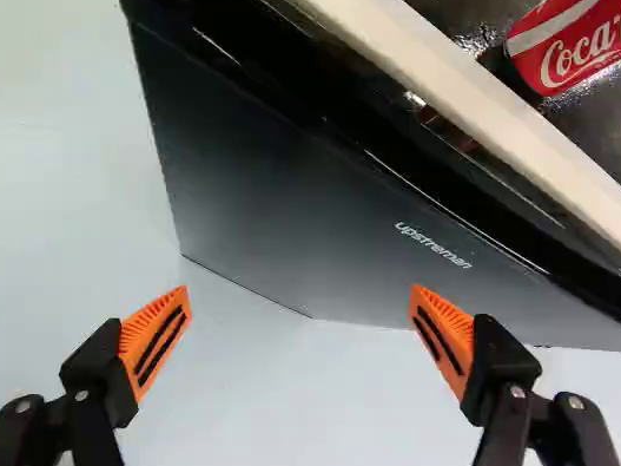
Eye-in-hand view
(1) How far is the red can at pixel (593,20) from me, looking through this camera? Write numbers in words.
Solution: One hundred sixty-one millimetres
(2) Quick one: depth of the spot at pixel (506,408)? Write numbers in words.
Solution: One hundred two millimetres
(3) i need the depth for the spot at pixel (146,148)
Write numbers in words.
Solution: Eight hundred sixty-seven millimetres
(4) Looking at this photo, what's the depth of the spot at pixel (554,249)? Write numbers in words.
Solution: One hundred ninety-eight millimetres
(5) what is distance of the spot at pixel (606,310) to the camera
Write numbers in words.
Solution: Two hundred eighteen millimetres
